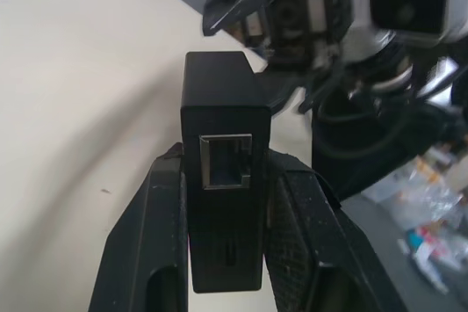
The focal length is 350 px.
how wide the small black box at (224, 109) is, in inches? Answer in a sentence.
To grasp the small black box at (224, 109), the gripper must open about 0.7 inches.
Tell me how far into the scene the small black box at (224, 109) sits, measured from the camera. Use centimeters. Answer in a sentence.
Seen from the camera, the small black box at (224, 109) lies at a depth of 7.7 centimeters.
